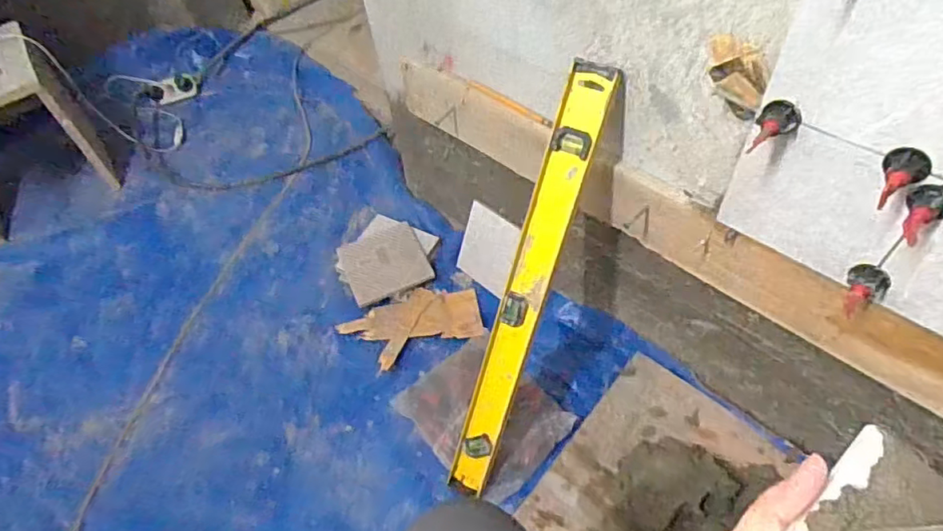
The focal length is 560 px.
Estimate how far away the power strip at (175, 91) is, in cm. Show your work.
Endpoints: (145, 94), (199, 77)
Real span ≈ 14.9 cm
Span in the image = √((199 - 145)² + (94 - 77)²) = 57 px
Distance from the camera = focal length · real span / span in the image = 560 · 14.9 / 57 = 146.4 cm
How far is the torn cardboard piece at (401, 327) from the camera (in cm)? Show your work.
Endpoints: (348, 334), (470, 289)
Real span ≈ 23.1 cm
Span in the image = √((470 - 348)² + (334 - 289)²) = 130 px
Distance from the camera = focal length · real span / span in the image = 560 · 23.1 / 130 = 99.5 cm
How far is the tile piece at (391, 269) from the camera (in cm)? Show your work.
Endpoints: (343, 281), (422, 246)
Real span ≈ 16.4 cm
Span in the image = √((422 - 343)² + (281 - 246)²) = 86 px
Distance from the camera = focal length · real span / span in the image = 560 · 16.4 / 86 = 106.8 cm
